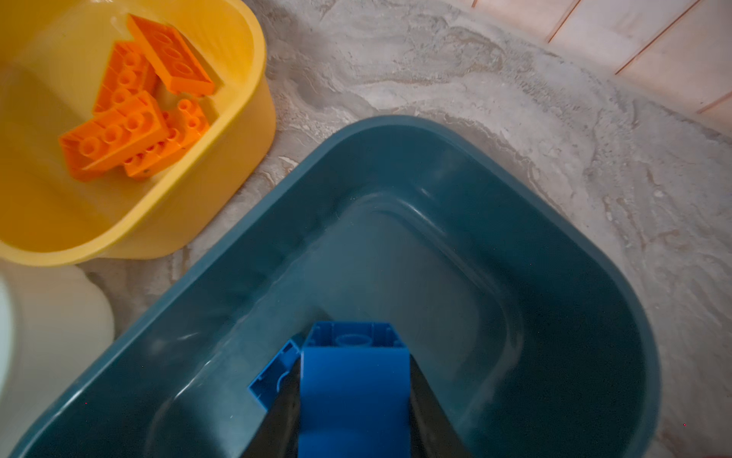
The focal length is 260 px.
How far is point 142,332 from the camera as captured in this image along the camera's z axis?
0.336 ft

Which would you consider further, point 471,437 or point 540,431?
point 471,437

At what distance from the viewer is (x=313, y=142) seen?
195mm

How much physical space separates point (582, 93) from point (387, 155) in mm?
185

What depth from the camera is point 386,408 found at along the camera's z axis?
0.238 ft

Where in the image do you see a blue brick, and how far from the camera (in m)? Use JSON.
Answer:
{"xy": [355, 380], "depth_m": 0.074}

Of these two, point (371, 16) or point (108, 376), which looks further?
point (371, 16)

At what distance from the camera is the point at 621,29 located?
210 millimetres

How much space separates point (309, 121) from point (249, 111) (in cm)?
6.9

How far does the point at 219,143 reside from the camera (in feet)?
0.430

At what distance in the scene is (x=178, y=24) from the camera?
0.202m

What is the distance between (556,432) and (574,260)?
69 mm

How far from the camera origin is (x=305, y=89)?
0.677 feet

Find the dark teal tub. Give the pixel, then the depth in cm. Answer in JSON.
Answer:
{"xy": [554, 221], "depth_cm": 11.0}

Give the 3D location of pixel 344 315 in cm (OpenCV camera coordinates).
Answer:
(-0.3, 5.3, 16.0)

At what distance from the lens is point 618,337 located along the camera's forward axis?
104mm

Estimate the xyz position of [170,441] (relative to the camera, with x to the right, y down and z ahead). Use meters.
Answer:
(-0.101, 0.116, 0.146)

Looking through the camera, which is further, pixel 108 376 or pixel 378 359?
pixel 108 376

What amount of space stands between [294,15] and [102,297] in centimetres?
25.0
